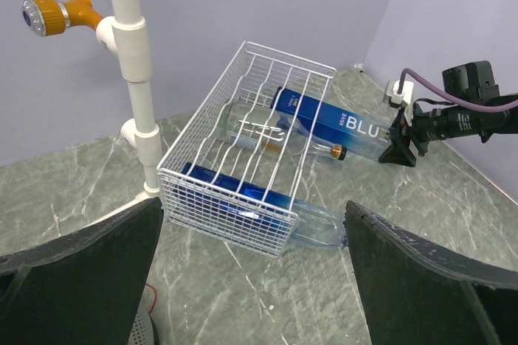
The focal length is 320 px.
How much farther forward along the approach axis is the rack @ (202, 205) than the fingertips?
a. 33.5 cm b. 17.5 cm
b
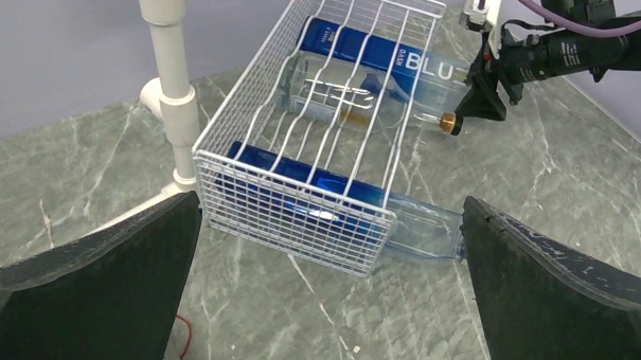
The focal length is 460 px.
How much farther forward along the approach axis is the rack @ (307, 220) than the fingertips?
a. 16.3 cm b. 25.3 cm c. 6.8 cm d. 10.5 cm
a
